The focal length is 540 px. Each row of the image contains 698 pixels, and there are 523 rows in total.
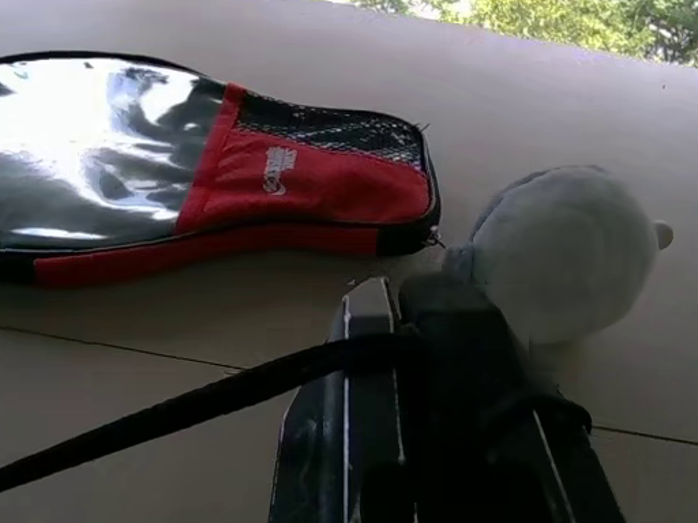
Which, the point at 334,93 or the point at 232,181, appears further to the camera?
the point at 334,93

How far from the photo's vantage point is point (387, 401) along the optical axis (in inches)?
2.42

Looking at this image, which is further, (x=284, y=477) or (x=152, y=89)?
(x=152, y=89)

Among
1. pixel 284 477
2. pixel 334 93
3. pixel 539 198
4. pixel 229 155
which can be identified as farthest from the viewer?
pixel 334 93

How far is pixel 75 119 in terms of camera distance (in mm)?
279

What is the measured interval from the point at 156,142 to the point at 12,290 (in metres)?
0.101

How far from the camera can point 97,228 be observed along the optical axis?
9.12 inches

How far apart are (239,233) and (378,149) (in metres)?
0.099

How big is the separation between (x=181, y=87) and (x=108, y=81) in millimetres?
41

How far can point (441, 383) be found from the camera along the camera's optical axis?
6.4 centimetres

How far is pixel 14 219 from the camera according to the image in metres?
0.225

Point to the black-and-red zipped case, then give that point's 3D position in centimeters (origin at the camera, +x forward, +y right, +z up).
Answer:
[274,170], at (26.7, -3.7, 4.5)

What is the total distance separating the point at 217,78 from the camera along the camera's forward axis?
350mm

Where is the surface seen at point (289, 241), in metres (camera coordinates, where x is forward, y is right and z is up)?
(0.255, -0.028, 0.009)

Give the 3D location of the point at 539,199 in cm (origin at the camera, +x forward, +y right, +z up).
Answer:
(20.6, 7.3, 2.4)

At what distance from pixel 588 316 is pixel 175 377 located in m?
0.164

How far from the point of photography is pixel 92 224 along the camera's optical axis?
23.3 cm

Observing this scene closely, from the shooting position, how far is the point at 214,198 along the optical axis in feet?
0.827
